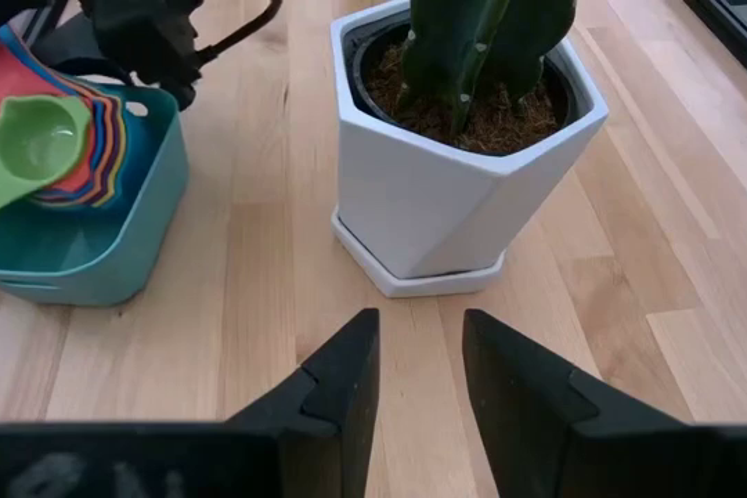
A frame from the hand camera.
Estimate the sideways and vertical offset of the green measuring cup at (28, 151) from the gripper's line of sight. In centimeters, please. left: 21.7 / up: 1.8
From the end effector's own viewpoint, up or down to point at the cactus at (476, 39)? up
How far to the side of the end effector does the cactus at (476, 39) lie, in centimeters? right: 2.6
